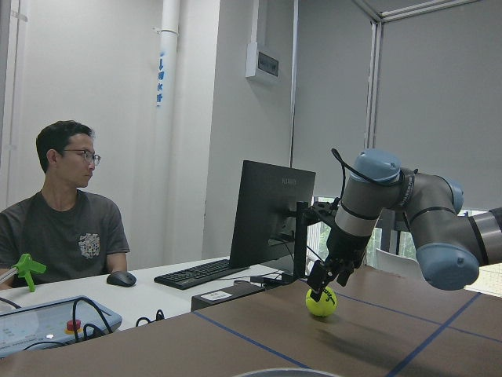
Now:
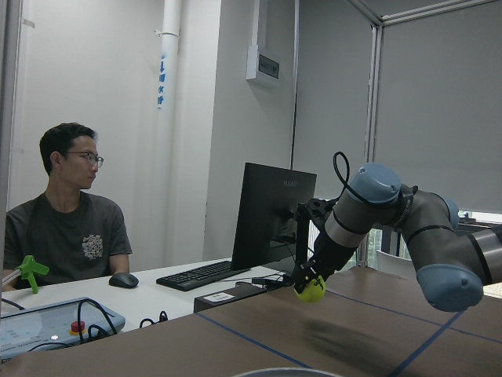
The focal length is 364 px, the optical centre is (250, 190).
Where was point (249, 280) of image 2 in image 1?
[248, 279]
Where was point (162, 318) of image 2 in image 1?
[159, 317]
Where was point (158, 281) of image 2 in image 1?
[155, 280]
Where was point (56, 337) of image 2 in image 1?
[51, 336]
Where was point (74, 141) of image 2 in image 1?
[71, 139]
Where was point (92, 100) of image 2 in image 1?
[91, 98]
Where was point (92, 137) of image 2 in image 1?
[89, 135]
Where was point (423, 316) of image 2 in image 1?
[424, 315]
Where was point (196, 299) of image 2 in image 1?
[193, 298]
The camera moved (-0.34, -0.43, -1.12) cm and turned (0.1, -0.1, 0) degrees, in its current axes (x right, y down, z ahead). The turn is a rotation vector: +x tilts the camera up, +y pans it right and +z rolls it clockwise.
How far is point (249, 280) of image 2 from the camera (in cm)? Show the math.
Same point in image 1: (248, 279)
Lens distortion: small
With the camera's turn undone = (248, 279) rotated by (-0.1, 0.1, 0) degrees = (249, 280)
Disparity in x = 249 − 249 = 0 px, too small to triangulate
Estimated depth ≈ 141.6 cm
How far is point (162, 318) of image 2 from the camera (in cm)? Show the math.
Same point in image 1: (159, 317)
Lens distortion: small
With the camera's turn undone = (159, 317) rotated by (-0.1, 0.1, 0) degrees = (160, 318)
Disparity in x = 160 − 162 = -2 px, too small to triangulate
Estimated depth ≈ 82.3 cm
